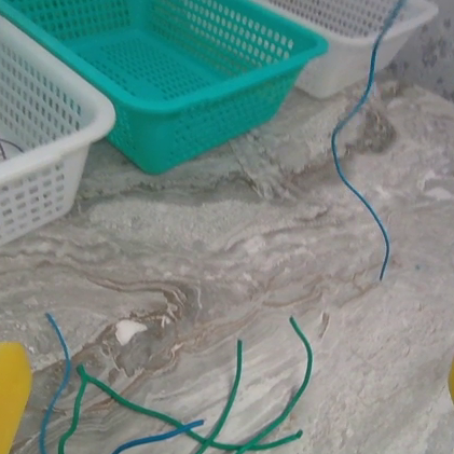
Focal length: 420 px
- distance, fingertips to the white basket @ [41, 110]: 34.6 cm
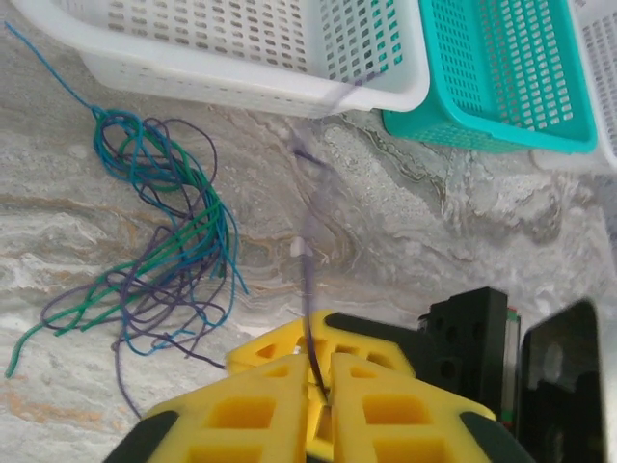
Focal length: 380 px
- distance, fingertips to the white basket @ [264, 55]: 31.6 cm
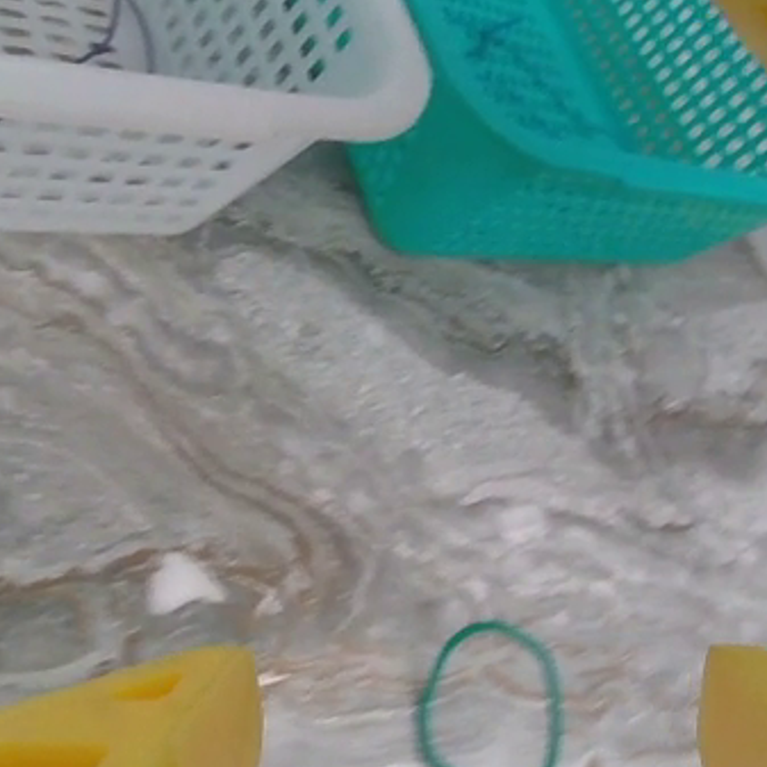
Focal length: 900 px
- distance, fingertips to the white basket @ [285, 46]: 25.8 cm
